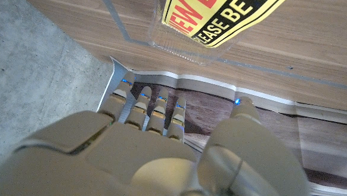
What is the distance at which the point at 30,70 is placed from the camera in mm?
351

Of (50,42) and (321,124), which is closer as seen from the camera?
(50,42)

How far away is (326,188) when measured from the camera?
0.405 meters

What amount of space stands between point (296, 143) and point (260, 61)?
344mm

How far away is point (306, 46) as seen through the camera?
0.241m

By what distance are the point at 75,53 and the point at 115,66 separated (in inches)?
5.67

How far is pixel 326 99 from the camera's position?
42.9cm

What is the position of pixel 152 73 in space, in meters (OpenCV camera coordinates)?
(-0.090, -0.097, 0.562)

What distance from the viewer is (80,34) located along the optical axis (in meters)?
0.415

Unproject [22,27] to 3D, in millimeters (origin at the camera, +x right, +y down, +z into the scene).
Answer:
(-363, -155, 317)

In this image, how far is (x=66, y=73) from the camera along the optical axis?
0.467 metres

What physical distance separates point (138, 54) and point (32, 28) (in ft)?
0.876

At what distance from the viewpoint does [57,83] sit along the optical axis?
439mm

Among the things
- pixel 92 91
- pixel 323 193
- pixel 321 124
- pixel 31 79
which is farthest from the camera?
pixel 92 91

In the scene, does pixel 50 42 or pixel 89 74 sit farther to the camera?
pixel 89 74

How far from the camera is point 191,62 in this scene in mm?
411

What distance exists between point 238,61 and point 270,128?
308 millimetres

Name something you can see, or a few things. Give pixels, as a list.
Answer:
- transparent container wall (181, 48)
